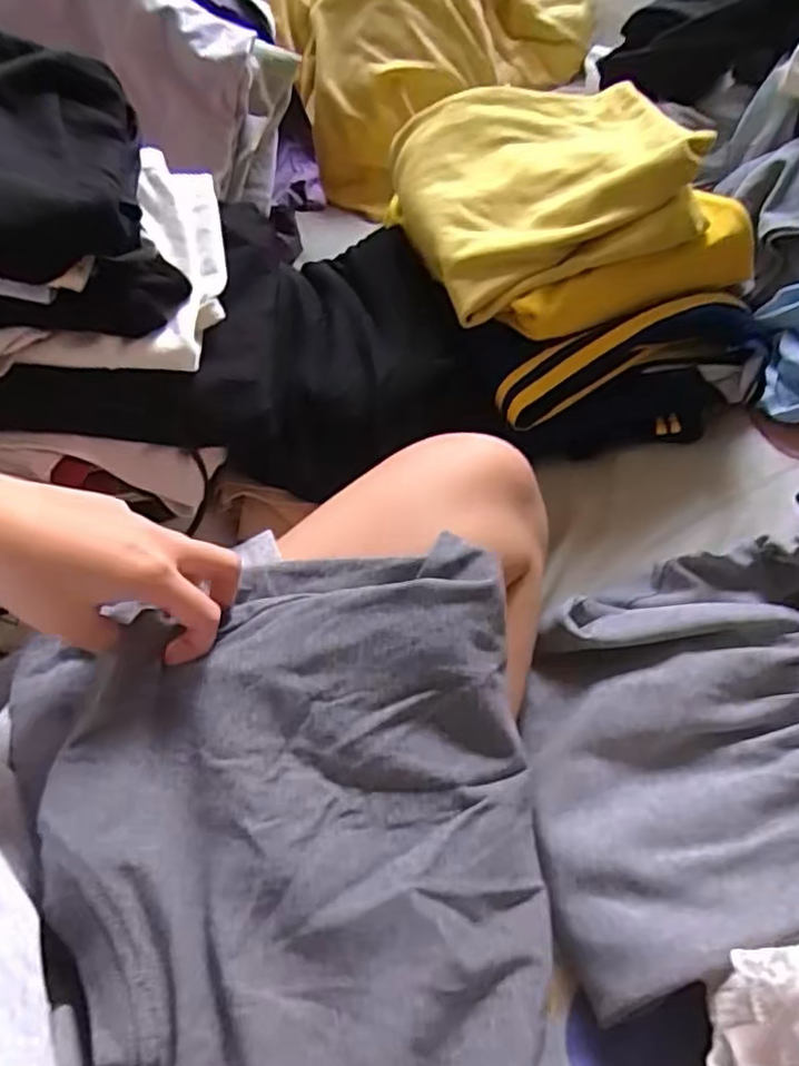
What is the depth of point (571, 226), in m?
0.486
